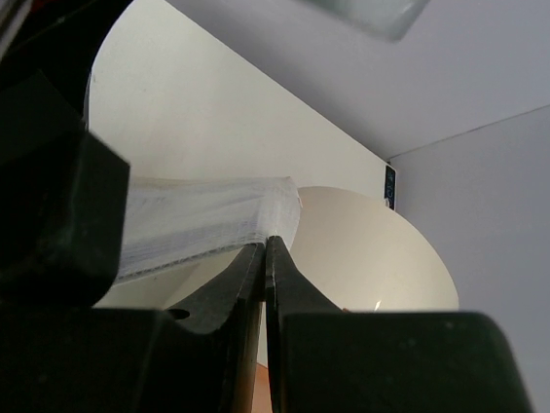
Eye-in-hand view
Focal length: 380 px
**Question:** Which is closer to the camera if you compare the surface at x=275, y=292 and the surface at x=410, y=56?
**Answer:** surface at x=275, y=292

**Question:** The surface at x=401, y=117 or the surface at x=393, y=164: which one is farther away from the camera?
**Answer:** surface at x=393, y=164

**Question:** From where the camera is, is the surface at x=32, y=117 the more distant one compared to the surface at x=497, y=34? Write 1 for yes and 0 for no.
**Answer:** 0

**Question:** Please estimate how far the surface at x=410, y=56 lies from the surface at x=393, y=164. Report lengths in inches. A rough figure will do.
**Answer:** 11

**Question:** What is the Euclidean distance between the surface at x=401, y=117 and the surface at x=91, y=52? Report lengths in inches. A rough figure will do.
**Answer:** 25

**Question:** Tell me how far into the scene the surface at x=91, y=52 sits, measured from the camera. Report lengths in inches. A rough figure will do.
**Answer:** 4

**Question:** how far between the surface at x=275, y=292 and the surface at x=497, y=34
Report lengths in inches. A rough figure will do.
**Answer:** 22

